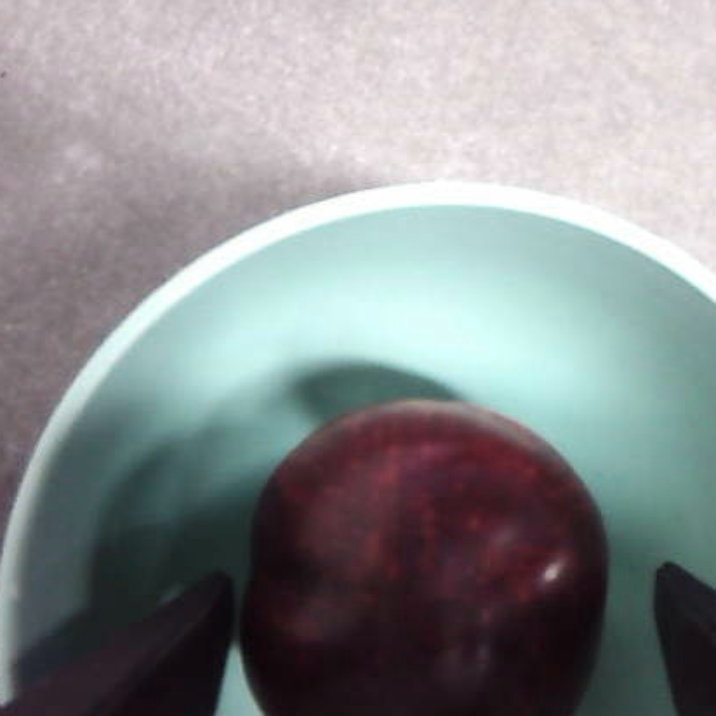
end effector tip to the round dark maroon plum distance: 0.8 inches
